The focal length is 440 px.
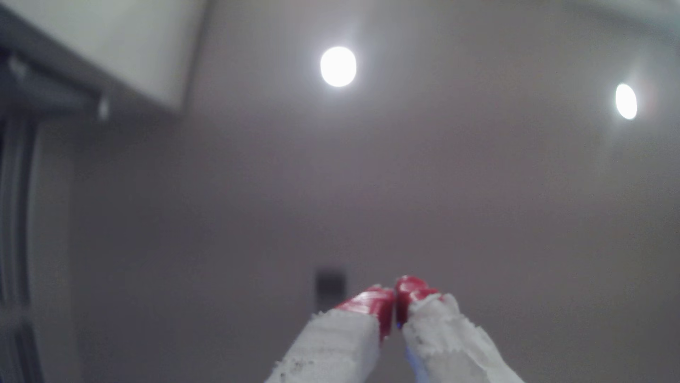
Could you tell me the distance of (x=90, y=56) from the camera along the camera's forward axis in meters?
0.411

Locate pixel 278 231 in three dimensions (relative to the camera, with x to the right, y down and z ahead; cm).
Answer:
(-12.5, 5.0, 68.8)

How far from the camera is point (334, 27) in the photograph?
0.699 m

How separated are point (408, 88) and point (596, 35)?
0.421m

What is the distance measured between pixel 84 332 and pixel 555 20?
3.713ft

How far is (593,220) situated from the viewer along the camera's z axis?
2.180ft

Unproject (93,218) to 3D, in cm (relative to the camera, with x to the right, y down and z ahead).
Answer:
(-51.2, 3.6, 70.3)

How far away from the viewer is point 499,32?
68.8 cm

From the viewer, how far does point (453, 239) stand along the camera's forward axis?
0.675 metres

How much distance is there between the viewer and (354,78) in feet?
2.274

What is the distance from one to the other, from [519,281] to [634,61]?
0.525 metres

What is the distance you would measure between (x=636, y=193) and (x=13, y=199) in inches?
46.87

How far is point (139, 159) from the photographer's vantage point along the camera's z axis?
704 millimetres

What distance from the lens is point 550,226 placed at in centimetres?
66.8

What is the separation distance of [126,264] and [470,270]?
60.6cm

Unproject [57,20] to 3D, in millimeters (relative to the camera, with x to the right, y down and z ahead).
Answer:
(-329, -198, 317)

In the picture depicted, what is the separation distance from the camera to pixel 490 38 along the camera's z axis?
688 millimetres

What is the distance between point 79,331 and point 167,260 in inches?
12.10
